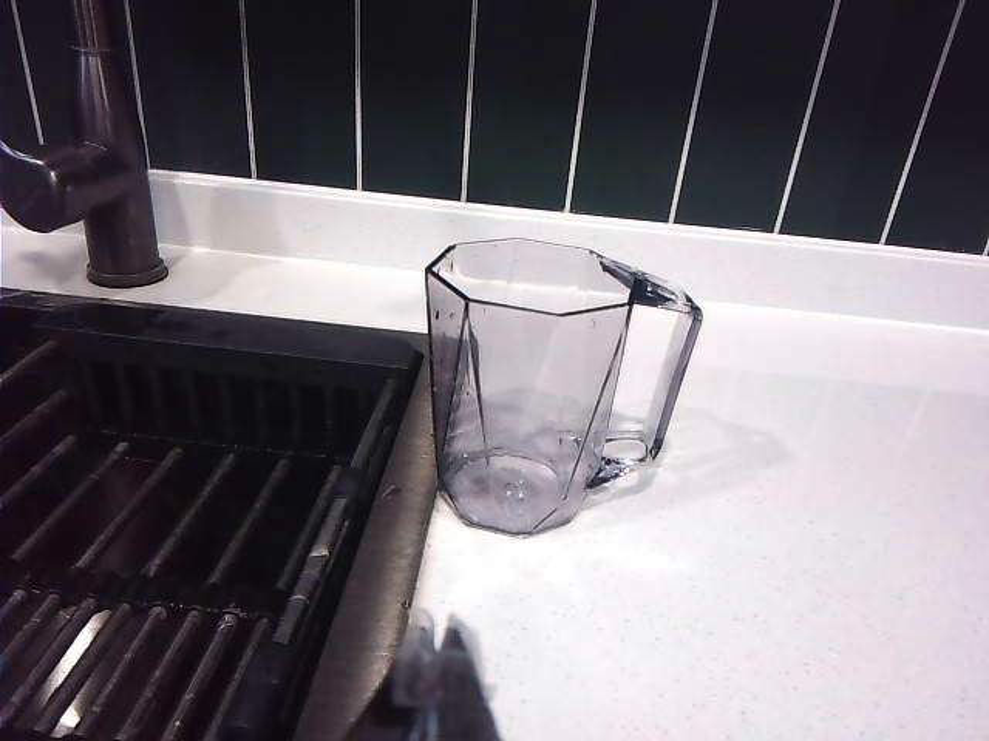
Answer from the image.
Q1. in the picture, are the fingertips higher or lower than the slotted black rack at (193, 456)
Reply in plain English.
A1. The fingertips are lower in the picture.

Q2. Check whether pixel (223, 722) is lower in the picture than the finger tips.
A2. Yes.

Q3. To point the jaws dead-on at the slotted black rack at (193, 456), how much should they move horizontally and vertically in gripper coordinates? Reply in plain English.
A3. It's 7.1 inches to the left and 7.1 inches down in the gripper's frame.

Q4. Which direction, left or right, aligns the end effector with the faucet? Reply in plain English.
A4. It's left for the faucet.

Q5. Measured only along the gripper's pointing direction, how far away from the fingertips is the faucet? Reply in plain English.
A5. The faucet is 13.2 inches ahead.

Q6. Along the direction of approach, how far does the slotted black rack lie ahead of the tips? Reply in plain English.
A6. Close to 10.4 inches.

